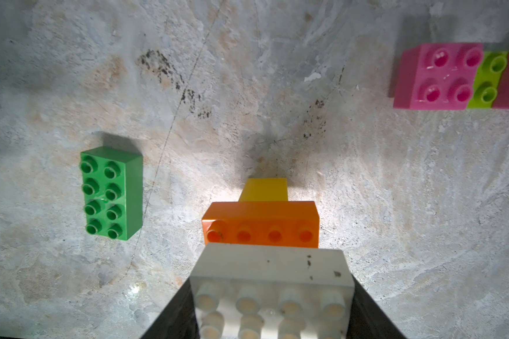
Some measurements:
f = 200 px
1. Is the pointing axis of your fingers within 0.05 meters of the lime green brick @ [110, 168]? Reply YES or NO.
NO.
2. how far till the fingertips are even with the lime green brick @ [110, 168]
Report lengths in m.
0.059
